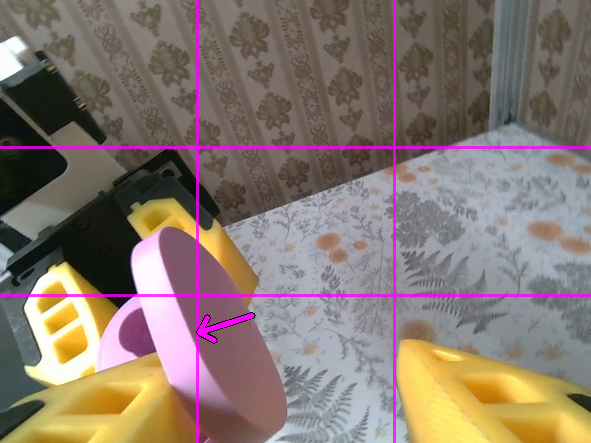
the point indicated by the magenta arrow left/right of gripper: left
